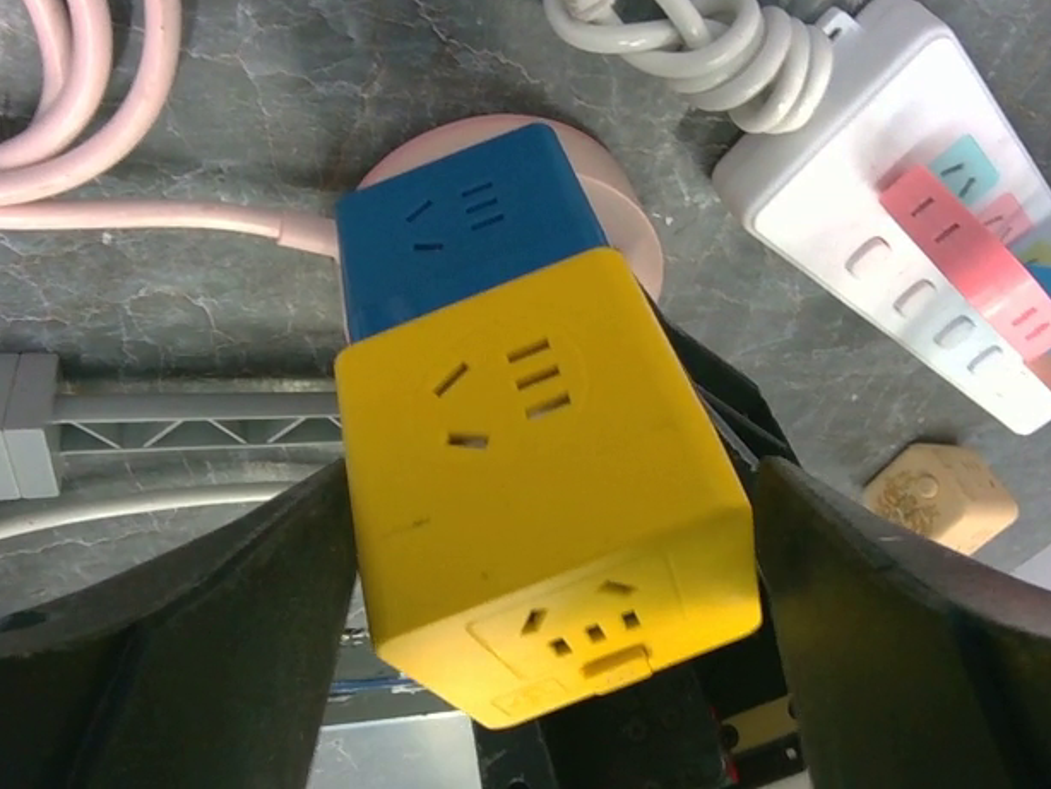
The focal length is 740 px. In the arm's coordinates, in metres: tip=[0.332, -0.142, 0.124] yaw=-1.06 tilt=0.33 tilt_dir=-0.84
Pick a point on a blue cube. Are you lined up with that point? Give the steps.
Blue cube: at (463, 226)
Spot straight below the gripper: (438, 180)
Offset right in the image ≈ -0.004 m
Offset up in the image ≈ 0.025 m (as if seen from straight overhead; perspective puts the point's pixel below the landing spot)
Image right, in the arm's axes = (cos(yaw), sin(yaw)) = (cos(-1.06), sin(-1.06)) = (0.489, -0.872)
Image up, in the arm's axes = (-sin(yaw), cos(yaw)) = (0.872, 0.489)
Move = offset right × image right + offset up × image up = -0.004 × (0.489, -0.872) + 0.025 × (0.872, 0.489) = (0.020, 0.016) m
Goal = tip + move = (0.332, -0.142) + (0.020, 0.016) = (0.352, -0.126) m
Length of the move = √(0.020² + 0.016²) = 0.026 m
Lined up (within 0.02 m)? 0.026 ≥ 0.02, so no
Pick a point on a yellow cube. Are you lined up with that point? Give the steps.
Yellow cube: at (540, 464)
Spot straight below the gripper: (438, 180)
Offset right in the image ≈ -0.008 m (as if seen from straight overhead; perspective puts the point's pixel right of the landing spot)
Offset up in the image ≈ 0.026 m (as if seen from straight overhead; perspective puts the point's pixel below the landing spot)
Image right, in the arm's axes = (cos(yaw), sin(yaw)) = (cos(-1.06), sin(-1.06)) = (0.489, -0.872)
Image up, in the arm's axes = (-sin(yaw), cos(yaw)) = (0.872, 0.489)
Move = offset right × image right + offset up × image up = -0.008 × (0.489, -0.872) + 0.026 × (0.872, 0.489) = (0.019, 0.020) m
Goal = tip + move = (0.332, -0.142) + (0.019, 0.020) = (0.351, -0.122) m
Length of the move = √(0.019² + 0.020²) = 0.028 m
Lined up (within 0.02 m)? 0.028 ≥ 0.02, so no
